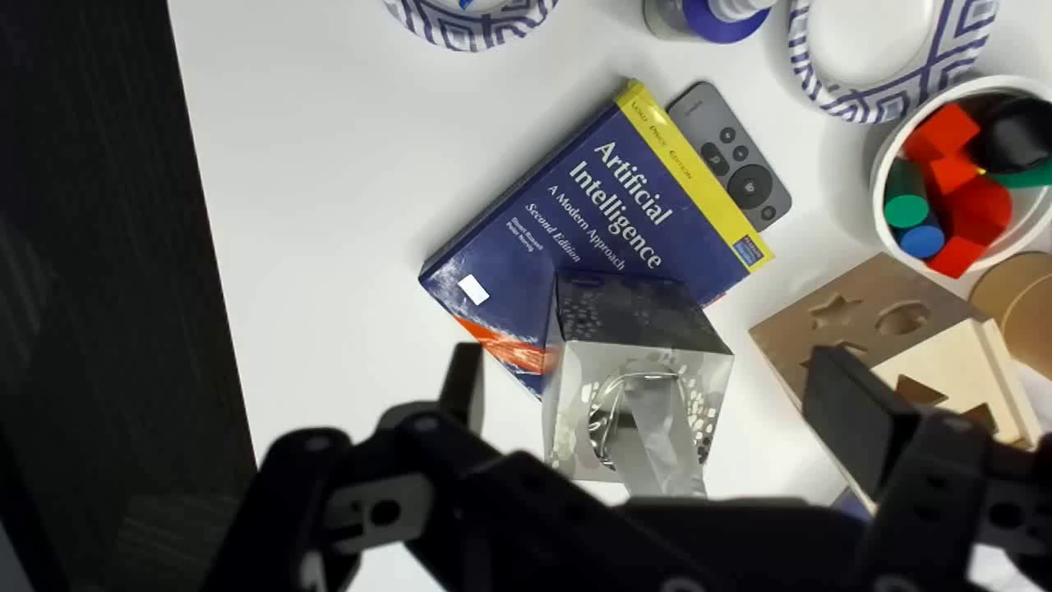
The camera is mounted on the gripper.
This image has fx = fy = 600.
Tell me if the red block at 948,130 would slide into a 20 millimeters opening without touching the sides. No.
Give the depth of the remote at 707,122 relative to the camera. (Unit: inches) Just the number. 19.5
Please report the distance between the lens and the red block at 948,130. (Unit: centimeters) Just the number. 43.9
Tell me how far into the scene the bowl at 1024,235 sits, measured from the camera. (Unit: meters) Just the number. 0.492
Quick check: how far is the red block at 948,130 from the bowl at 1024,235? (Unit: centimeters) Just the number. 13.2
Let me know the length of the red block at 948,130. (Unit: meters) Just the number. 0.051
